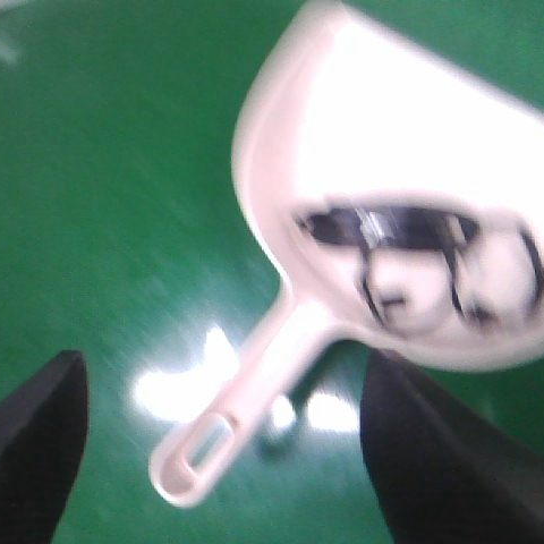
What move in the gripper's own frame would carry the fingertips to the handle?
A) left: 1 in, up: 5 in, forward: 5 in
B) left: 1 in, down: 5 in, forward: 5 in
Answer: B
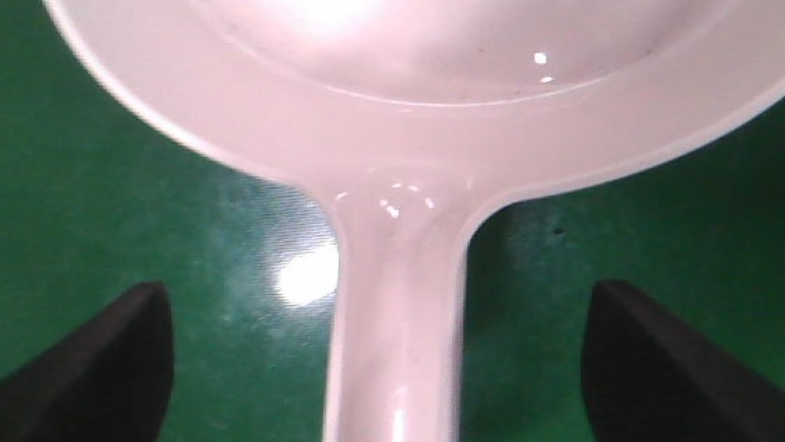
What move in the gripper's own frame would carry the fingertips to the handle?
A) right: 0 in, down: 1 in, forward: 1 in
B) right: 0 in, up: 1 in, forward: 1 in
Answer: A
